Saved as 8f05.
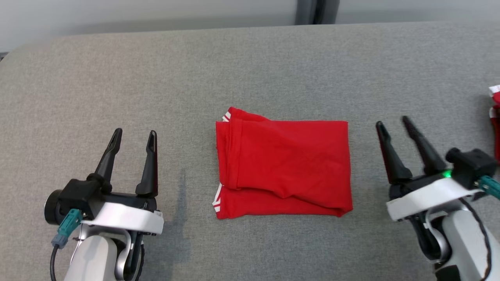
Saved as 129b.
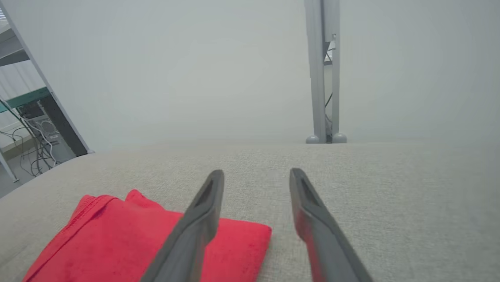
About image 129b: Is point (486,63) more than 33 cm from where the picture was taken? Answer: Yes
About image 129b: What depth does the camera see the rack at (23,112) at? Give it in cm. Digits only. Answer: 135.1
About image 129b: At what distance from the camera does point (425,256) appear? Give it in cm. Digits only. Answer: 16.4
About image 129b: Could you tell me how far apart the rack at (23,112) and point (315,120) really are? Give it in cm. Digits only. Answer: 176.6
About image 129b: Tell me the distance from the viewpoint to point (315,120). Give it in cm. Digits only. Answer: 64.3
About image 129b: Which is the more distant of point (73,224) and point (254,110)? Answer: point (254,110)
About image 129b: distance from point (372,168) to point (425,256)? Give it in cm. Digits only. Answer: 12.9
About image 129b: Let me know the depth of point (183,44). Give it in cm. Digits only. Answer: 66.0
